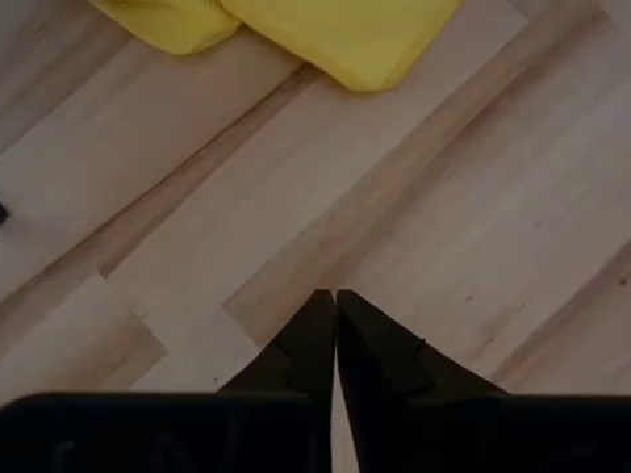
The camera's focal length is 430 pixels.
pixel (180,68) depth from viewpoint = 17.5 cm.
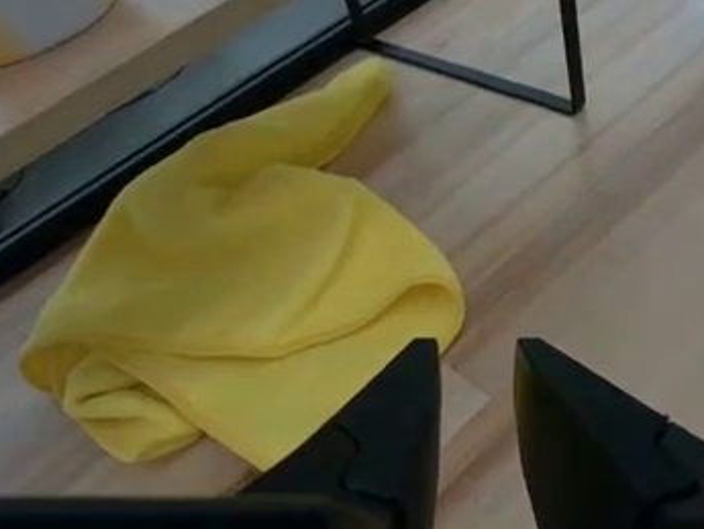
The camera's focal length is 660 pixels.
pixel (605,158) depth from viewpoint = 32.2 cm.
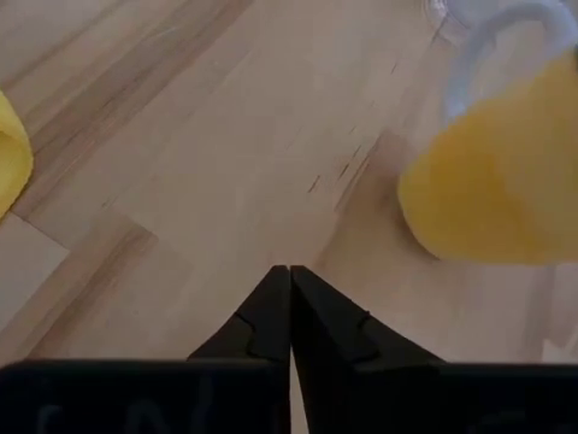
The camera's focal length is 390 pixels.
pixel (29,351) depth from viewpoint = 13.2 cm.
